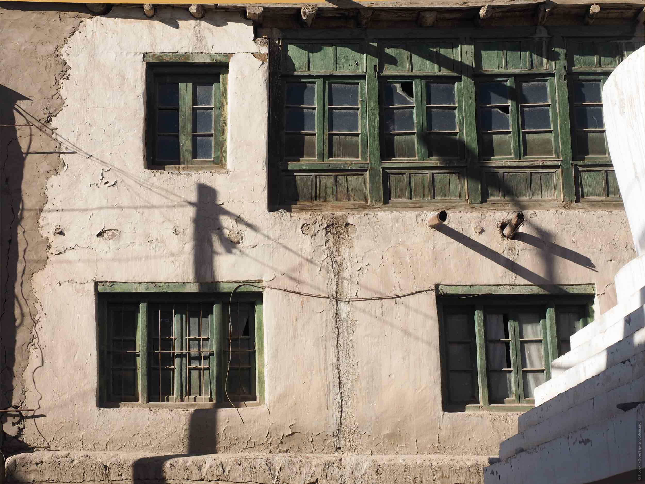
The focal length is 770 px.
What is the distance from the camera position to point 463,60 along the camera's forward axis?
33.1 feet

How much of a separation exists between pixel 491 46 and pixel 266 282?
14.1ft

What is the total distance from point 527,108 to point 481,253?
209 centimetres

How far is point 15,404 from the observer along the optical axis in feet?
29.6

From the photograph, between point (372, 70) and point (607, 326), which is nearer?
point (607, 326)

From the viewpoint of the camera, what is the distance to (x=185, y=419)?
900 cm

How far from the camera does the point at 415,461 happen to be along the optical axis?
8.82 m

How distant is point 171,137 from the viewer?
9.96 meters

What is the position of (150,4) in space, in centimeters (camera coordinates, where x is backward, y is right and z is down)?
(-982, -219, -301)

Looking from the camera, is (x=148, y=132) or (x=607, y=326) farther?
(x=148, y=132)

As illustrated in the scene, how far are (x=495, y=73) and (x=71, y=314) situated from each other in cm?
612

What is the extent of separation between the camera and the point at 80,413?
8.98 m

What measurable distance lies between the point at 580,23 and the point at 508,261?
3.38 m

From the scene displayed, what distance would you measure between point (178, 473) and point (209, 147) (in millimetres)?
4004

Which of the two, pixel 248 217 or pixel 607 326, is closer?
pixel 607 326

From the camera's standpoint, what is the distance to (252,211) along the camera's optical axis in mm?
9570

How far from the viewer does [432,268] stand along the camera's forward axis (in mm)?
9461

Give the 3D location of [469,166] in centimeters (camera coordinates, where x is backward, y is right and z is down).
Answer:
(-988, 188, -96)

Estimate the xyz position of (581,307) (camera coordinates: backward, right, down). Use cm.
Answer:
(-957, 320, 81)

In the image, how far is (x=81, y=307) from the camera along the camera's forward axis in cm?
923

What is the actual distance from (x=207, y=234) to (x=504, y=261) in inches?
144
